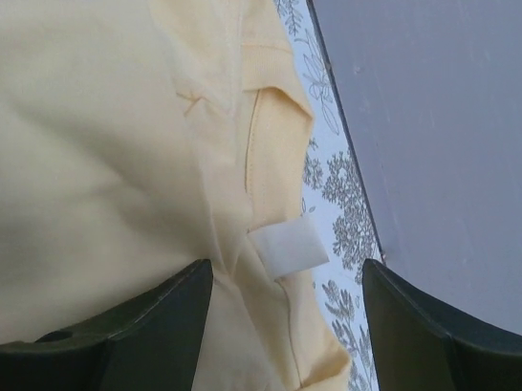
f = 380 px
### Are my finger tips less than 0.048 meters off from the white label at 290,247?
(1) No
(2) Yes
2

